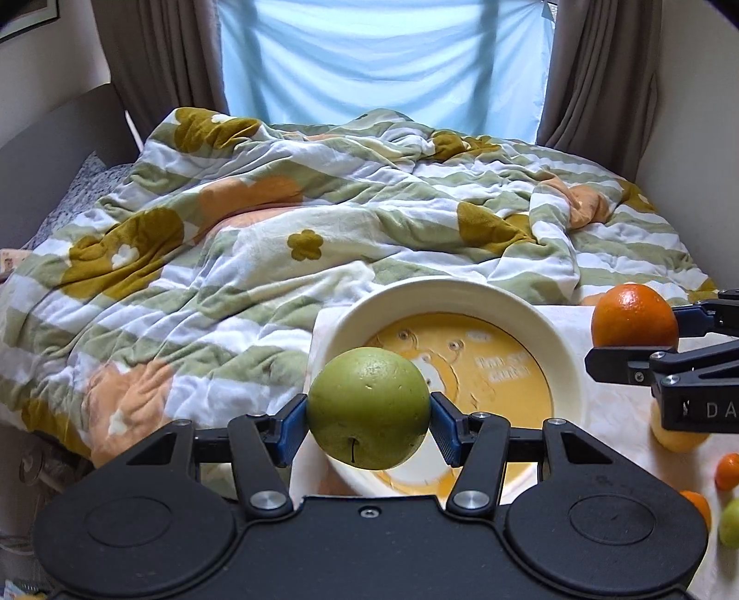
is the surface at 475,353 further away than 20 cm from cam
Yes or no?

yes

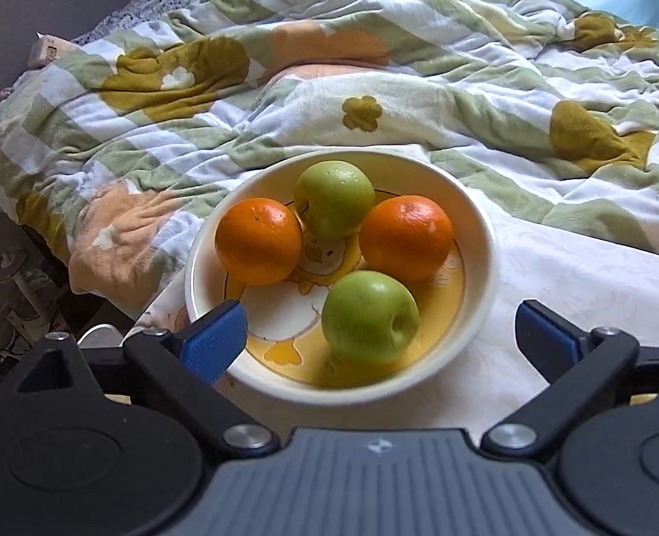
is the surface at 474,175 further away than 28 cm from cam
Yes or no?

yes

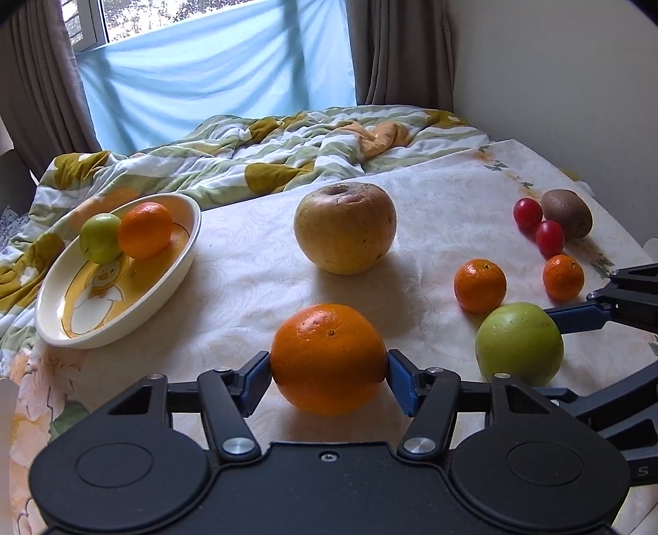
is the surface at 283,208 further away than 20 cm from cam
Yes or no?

yes

